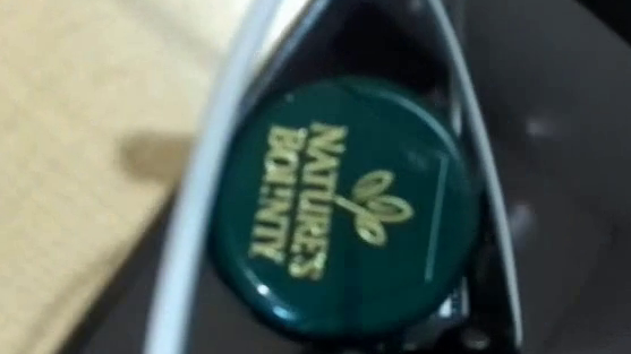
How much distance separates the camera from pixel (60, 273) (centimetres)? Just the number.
22.2
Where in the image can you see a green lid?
(350, 207)
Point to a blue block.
not in the image
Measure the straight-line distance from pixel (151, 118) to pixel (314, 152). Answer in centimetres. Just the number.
10.3
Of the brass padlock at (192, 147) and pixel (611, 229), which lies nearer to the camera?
can't see any brass padlock
